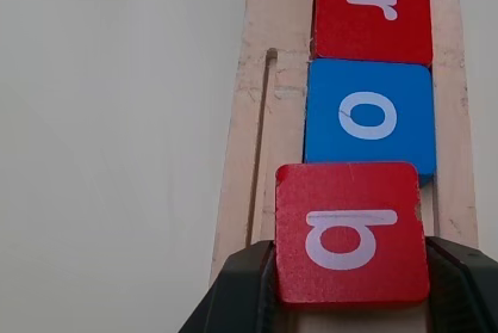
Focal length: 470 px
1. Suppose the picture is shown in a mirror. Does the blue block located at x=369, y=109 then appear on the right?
no
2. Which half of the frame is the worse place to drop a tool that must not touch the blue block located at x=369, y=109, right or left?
right
